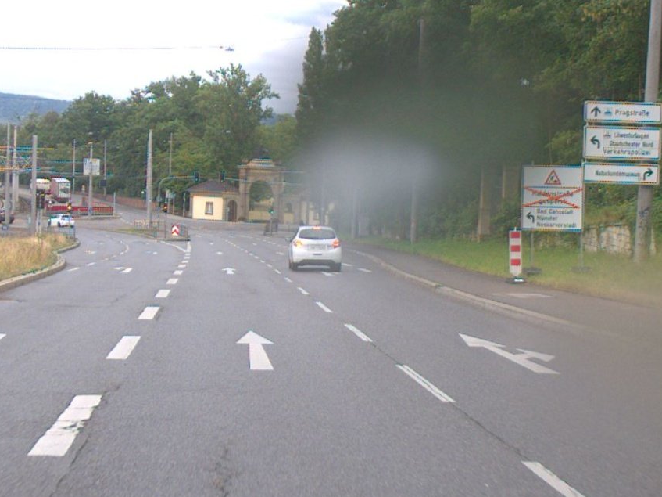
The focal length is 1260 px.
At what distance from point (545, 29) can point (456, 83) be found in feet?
40.2

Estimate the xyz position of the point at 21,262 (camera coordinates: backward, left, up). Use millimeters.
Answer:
(-38336, 9480, -413)

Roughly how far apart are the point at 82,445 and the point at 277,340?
28.4 ft

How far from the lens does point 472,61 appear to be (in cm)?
6839

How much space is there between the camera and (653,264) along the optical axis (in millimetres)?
30507

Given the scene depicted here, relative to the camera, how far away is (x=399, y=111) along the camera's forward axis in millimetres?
71586

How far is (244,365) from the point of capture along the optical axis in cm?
1398

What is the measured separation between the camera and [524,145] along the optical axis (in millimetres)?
73401

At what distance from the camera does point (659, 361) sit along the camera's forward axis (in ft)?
50.2

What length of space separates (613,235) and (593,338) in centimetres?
2383

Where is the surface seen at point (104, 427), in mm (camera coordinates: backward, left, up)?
(-9604, 1729, -1302)

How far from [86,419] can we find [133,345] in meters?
6.23

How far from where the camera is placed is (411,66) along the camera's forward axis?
7672cm

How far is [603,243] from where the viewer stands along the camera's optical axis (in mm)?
41986

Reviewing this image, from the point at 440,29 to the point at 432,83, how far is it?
582cm

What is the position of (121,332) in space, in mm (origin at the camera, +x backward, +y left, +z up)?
(-18000, 2999, -1146)

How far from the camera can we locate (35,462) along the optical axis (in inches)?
321

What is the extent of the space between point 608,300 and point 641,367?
34.5ft
